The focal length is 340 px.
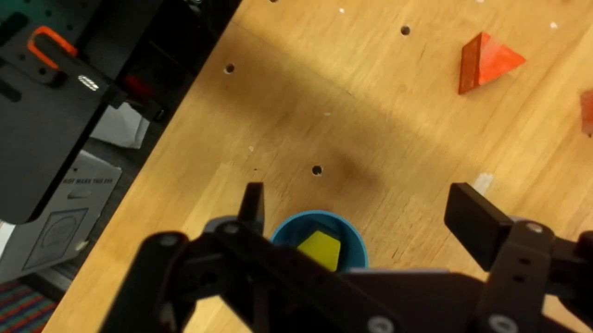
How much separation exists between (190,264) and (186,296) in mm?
12

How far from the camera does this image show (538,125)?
0.33 m

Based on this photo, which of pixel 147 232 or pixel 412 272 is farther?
pixel 147 232

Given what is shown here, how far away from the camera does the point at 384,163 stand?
33.5cm

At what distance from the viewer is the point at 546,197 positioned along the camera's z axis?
1.078 feet

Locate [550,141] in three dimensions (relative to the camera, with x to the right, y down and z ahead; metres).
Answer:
(0.243, -0.025, 0.327)

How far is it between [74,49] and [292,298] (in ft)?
1.19

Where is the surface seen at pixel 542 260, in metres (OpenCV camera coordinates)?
(0.067, 0.025, 0.093)

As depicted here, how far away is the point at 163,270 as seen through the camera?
92 millimetres

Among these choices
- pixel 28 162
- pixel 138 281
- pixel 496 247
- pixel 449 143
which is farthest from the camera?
pixel 28 162

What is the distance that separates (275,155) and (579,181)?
29.5 centimetres

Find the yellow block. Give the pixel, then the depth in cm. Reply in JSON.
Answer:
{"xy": [323, 250], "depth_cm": 29.1}

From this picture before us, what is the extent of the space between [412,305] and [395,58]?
0.962 feet

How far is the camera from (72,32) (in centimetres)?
33.6

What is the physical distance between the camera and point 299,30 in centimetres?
33.6

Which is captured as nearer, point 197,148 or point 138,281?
point 138,281

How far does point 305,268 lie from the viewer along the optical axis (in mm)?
87

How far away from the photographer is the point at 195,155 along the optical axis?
1.128ft
